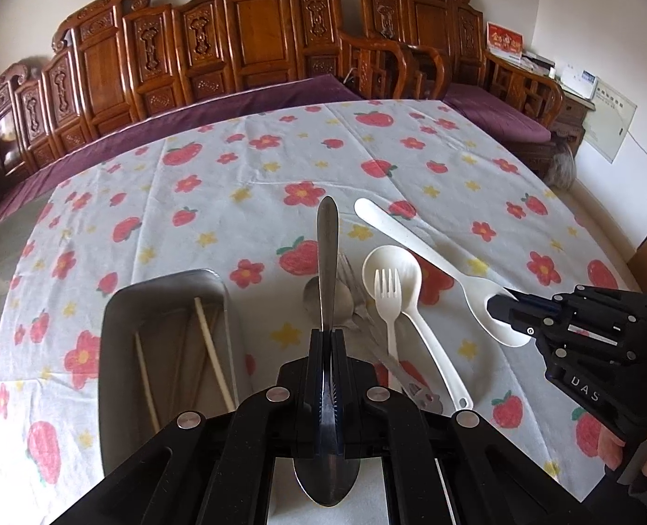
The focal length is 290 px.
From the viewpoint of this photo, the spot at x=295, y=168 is 40.9 cm away.
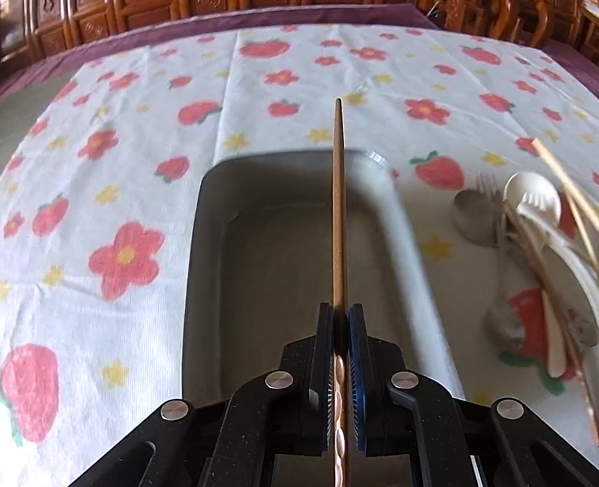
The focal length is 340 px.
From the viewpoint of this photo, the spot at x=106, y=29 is 95.5 cm away.
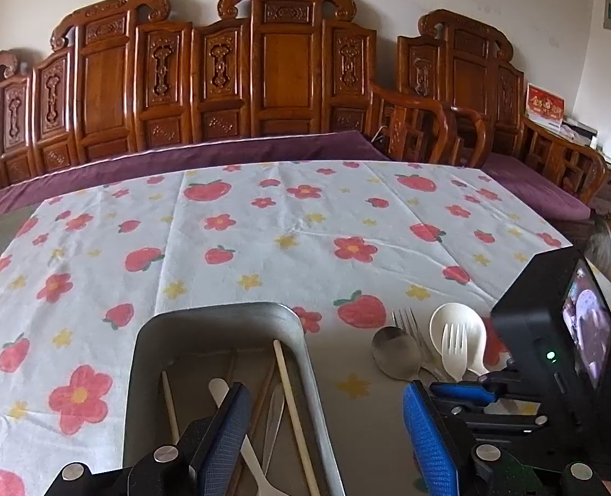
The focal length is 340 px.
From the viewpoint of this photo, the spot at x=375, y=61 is 118.6 cm away.
